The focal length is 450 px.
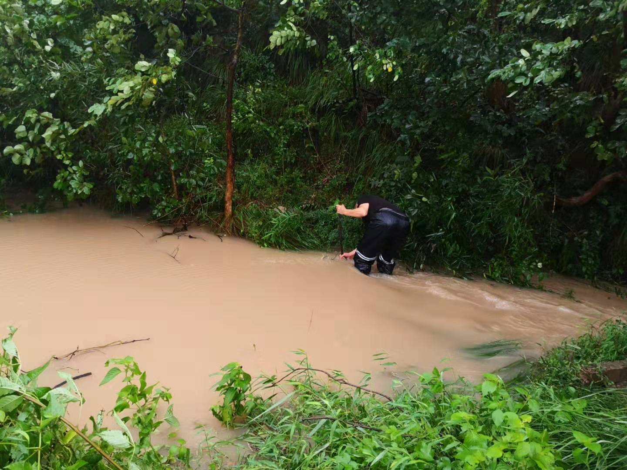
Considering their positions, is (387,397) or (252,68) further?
(252,68)

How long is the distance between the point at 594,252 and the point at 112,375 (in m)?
5.42

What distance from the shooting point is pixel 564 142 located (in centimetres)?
534

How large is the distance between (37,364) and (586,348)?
12.1 feet

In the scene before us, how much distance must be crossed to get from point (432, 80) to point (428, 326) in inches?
109

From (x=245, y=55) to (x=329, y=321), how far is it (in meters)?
5.15

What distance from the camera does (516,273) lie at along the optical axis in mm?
5117

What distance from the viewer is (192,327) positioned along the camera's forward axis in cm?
342

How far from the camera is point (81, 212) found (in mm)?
5973

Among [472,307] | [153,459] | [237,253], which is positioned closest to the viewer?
[153,459]

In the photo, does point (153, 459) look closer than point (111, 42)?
Yes

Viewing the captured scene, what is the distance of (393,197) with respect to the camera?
549 centimetres

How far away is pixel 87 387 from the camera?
2.64m

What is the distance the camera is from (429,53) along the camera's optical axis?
473cm

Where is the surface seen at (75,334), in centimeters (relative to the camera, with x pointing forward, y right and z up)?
(319, -170, -71)

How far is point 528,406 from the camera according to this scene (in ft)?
7.42

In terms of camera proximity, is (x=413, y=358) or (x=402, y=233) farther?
(x=402, y=233)

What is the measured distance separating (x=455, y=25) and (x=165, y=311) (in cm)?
377

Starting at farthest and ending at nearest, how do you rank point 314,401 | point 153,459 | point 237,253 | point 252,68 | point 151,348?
point 252,68, point 237,253, point 151,348, point 314,401, point 153,459

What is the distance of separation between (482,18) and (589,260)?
303cm

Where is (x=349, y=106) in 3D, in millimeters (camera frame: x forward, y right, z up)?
(6520, 524, 1869)

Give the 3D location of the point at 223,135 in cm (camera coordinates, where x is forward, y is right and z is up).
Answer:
(638, -129, 142)

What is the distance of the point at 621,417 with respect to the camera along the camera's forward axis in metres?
2.04
